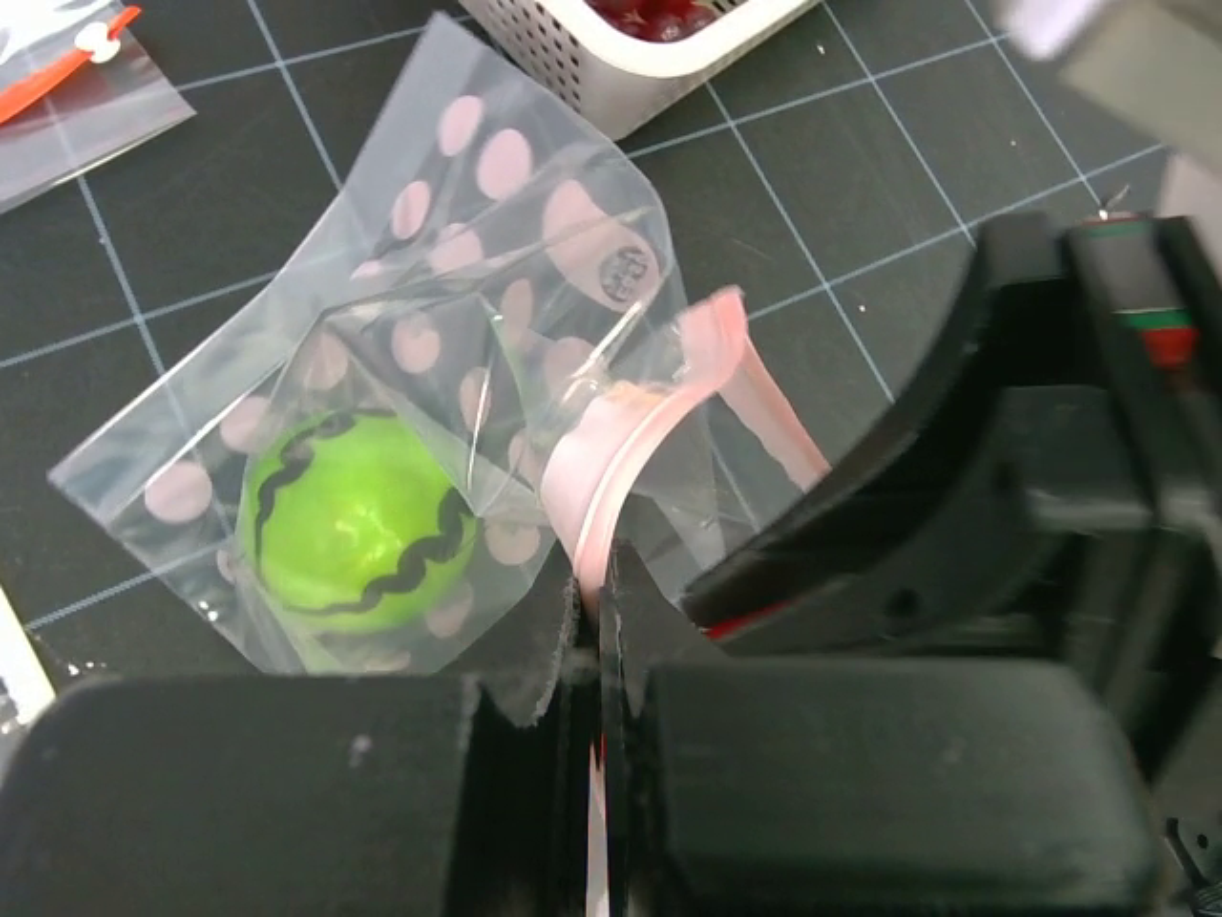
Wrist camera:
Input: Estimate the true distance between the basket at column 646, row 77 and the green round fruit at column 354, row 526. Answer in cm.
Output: Around 21.4 cm
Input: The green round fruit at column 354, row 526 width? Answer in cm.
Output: Around 8.6 cm
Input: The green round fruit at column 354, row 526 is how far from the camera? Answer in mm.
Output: Around 309 mm
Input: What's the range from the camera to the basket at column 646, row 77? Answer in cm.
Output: Around 29.0 cm
